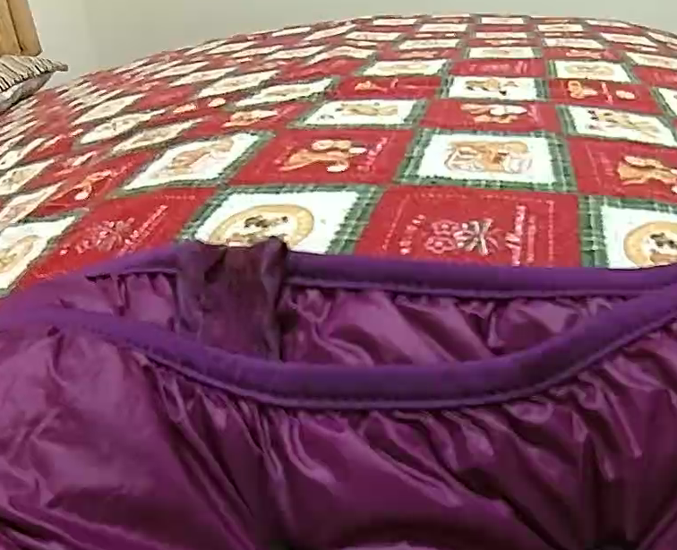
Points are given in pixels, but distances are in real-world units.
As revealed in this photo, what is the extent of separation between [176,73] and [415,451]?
860 millimetres

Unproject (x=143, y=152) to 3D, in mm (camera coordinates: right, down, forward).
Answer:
(-169, -112, 451)

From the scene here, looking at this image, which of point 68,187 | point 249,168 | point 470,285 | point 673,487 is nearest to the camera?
point 673,487

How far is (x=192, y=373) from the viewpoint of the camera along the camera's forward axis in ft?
0.393

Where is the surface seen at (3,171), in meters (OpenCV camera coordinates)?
(-0.417, -0.155, 0.588)

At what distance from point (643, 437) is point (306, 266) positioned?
90 millimetres

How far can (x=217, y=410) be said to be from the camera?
4.50 inches

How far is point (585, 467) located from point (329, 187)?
0.238m

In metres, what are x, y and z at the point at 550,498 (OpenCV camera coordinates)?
(0.043, 0.045, 0.099)

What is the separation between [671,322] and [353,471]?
0.080 m

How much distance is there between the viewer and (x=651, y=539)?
9.6cm

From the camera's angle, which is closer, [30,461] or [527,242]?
[30,461]

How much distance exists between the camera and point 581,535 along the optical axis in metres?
0.097

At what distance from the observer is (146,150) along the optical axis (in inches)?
18.04

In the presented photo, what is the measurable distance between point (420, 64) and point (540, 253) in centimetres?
42.7

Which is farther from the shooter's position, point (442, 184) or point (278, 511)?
point (442, 184)

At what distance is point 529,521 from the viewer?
100mm

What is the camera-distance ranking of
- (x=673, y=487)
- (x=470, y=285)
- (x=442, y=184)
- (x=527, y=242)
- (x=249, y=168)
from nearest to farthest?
(x=673, y=487) < (x=470, y=285) < (x=527, y=242) < (x=442, y=184) < (x=249, y=168)

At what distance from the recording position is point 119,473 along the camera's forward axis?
11.0 centimetres

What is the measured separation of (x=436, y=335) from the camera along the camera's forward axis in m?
0.122

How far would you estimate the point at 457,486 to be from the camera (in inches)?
4.03

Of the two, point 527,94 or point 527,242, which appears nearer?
point 527,242

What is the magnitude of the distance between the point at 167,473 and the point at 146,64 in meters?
1.145
